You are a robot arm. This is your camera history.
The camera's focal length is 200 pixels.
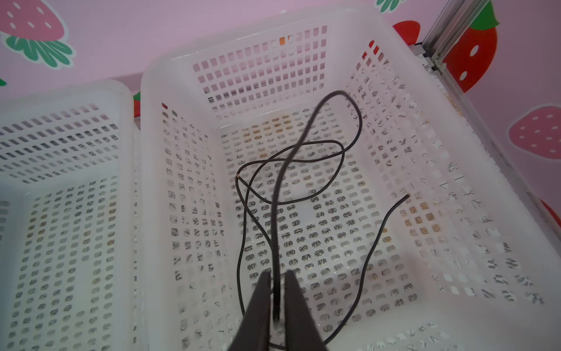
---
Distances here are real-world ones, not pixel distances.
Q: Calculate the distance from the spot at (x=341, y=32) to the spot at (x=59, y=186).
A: Approx. 426mm.
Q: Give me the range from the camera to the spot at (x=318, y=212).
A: Approx. 243mm.
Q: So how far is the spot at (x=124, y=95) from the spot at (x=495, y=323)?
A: Approx. 374mm.
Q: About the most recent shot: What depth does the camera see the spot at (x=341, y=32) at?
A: Approx. 235mm.
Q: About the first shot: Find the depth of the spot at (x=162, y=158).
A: Approx. 174mm.
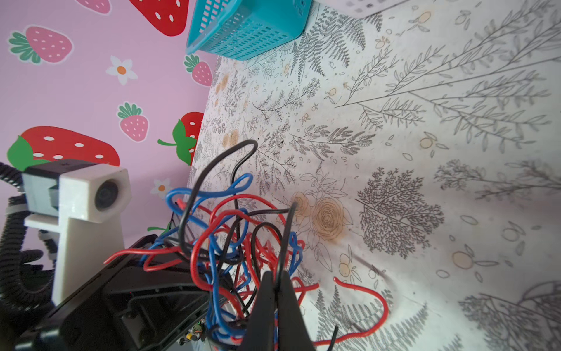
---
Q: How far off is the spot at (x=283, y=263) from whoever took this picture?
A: Approx. 93mm.
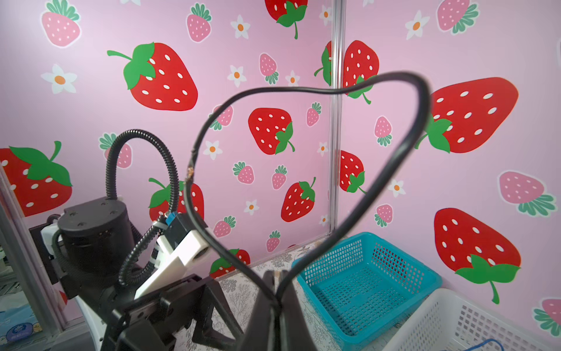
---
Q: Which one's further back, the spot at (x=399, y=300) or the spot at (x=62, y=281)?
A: The spot at (x=399, y=300).
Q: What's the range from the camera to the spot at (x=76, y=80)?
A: Approx. 488mm.
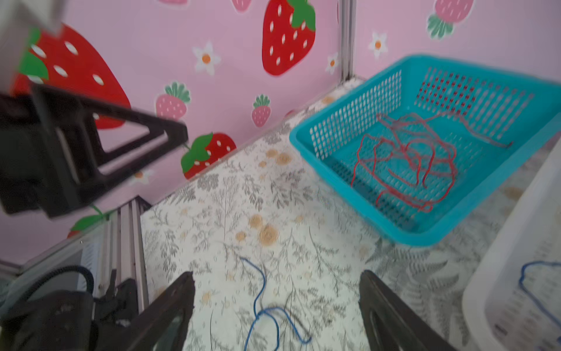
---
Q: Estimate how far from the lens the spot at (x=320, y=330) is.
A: Approx. 264mm.
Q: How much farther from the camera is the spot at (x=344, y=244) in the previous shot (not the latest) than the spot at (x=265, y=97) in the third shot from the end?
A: 374mm.
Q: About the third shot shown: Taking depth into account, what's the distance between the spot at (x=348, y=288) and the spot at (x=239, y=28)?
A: Approx. 857mm.
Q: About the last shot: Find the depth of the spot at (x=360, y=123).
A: Approx. 436mm.
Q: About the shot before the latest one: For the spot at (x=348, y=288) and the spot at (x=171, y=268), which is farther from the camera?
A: The spot at (x=348, y=288).
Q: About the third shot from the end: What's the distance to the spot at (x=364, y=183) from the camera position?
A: Approx. 170mm.
